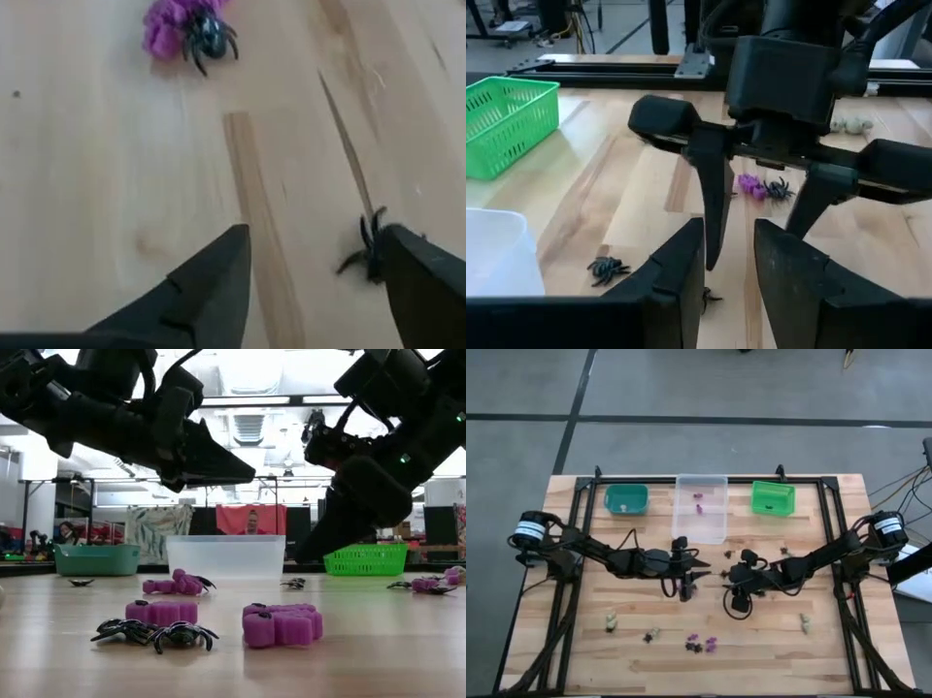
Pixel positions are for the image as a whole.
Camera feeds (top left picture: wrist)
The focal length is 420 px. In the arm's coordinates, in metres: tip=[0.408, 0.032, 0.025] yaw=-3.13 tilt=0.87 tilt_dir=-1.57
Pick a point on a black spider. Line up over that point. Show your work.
Black spider: pixel (369, 250)
Where the gripper would land: (316, 282)
Error right in the picture ~ 0.019 m
Error up in the picture ~ 0.011 m
Picture right, in the arm's axes = (cos(yaw), sin(yaw)) = (cos(-3.13), sin(-3.13)) = (-1.000, -0.012)
Picture up, in the arm's axes = (-sin(yaw), cos(yaw)) = (0.012, -1.000)
Move = error right * picture right + error up * picture up = 0.019 * (-1.000, -0.012) + 0.011 * (0.012, -1.000) = (-0.019, -0.011) m
Goal = tip + move = (0.408, 0.032) + (-0.019, -0.011) = (0.389, 0.021) m
Length of the move = sqrt((-0.019)**2 + (-0.011)**2) = 0.022 m
Lined up before the move (within 0.02 m)? 0.022 >= 0.02, so no
